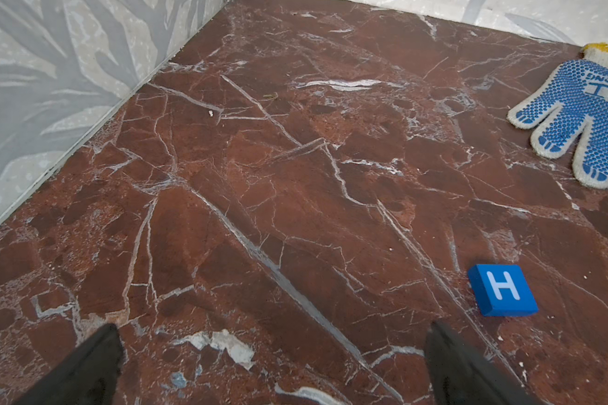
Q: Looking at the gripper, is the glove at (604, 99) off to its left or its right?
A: Right.
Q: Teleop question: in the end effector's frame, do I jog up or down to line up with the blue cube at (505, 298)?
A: Down.
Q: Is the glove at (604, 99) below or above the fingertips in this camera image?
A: Above.
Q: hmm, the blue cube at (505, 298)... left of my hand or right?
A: Right.
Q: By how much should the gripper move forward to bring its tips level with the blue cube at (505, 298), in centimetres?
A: Approx. 8.5 cm.
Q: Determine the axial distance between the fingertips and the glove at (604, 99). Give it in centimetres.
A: Approx. 25.8 cm.
